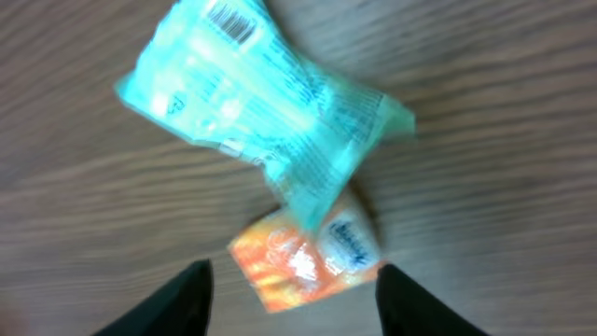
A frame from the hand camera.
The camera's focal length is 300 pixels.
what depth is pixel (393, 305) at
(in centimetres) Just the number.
7.9
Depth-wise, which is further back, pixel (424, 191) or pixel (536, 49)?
pixel (424, 191)
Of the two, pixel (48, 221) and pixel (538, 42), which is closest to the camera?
pixel (538, 42)
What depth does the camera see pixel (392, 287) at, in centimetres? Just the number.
8.0
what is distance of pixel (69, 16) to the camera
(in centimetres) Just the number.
18.2
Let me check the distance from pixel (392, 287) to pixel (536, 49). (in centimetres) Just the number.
13.2
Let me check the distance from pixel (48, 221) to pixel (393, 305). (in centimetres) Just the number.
27.7
